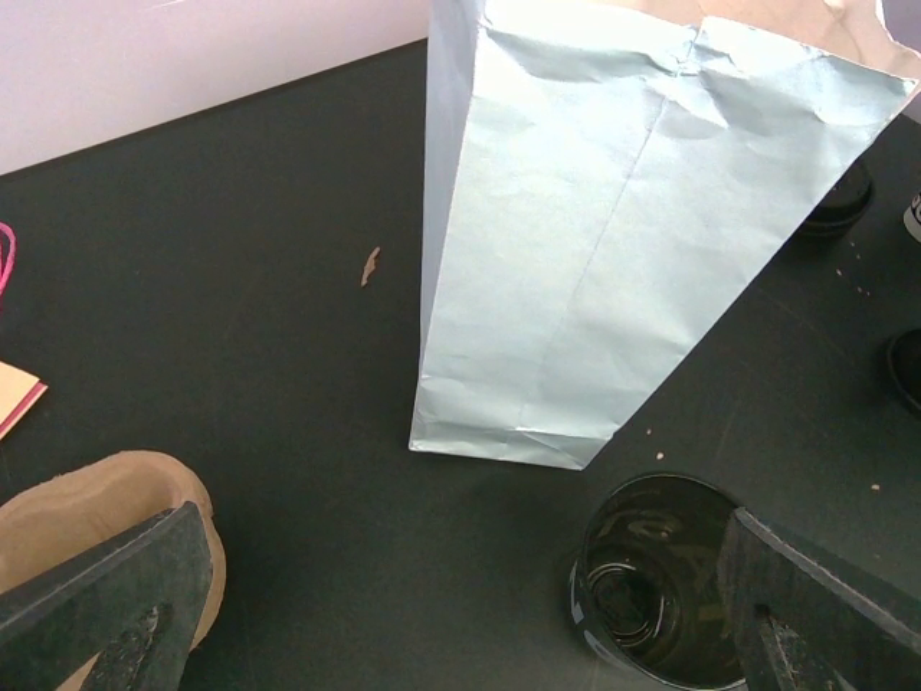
- In this image, is the black cup at pixel (648, 611) less than 0.2 m from the tips of the fingers?
- no
- With a tolerance of 0.04 m, is the gripper pointed at the bag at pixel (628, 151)?
- no
- Tool tip moves 0.07 m along its heading. Still short of the bag afterwards?
- yes
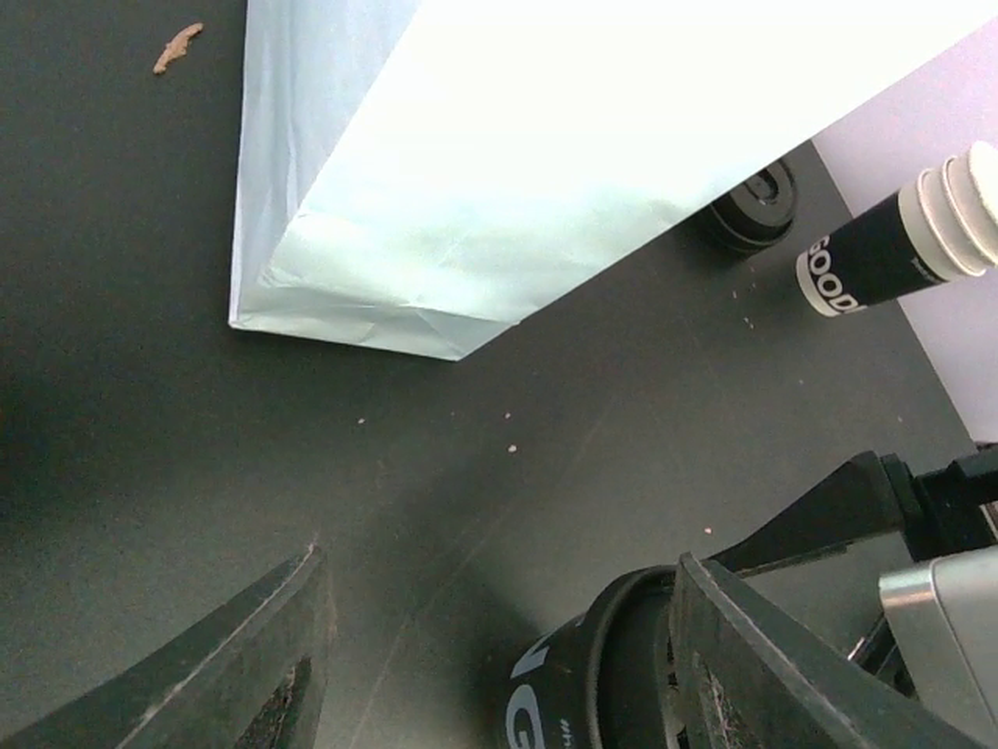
- In this image, is the bag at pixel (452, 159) less than 0.061 m from the tips of the fingers?
- no
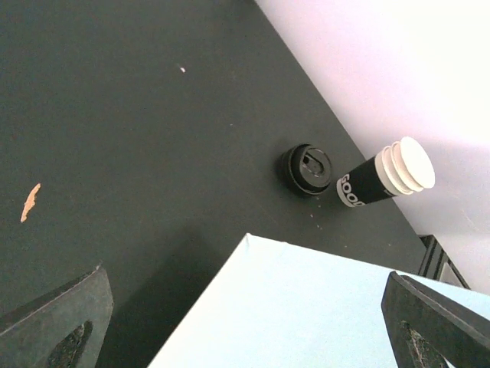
- In this image, is the cup at pixel (400, 170) less than 0.7 m from the tips of the fingers?
- yes
